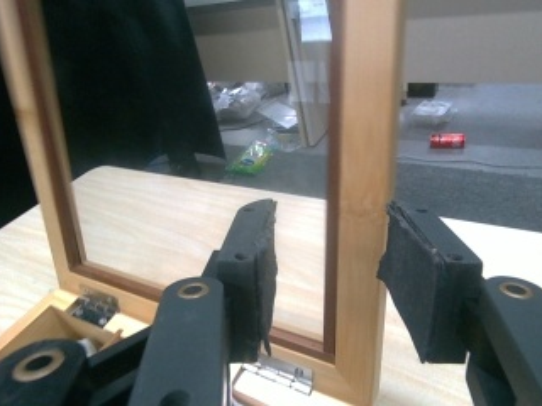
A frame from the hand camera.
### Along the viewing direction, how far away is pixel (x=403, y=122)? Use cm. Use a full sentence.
From where the picture was taken, pixel (x=403, y=122) is about 175.7 centimetres away.

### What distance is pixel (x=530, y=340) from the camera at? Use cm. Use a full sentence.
From the lens, pixel (x=530, y=340) is about 5.3 centimetres away.

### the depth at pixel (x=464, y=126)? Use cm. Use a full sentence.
From the viewpoint of this photo, pixel (x=464, y=126) is 162.0 centimetres away.

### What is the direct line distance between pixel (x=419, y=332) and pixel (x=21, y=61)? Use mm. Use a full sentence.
The estimated distance from pixel (x=21, y=61) to pixel (x=419, y=332) is 236 millimetres.

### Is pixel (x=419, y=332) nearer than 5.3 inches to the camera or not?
Yep

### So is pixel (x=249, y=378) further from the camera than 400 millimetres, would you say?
Nope

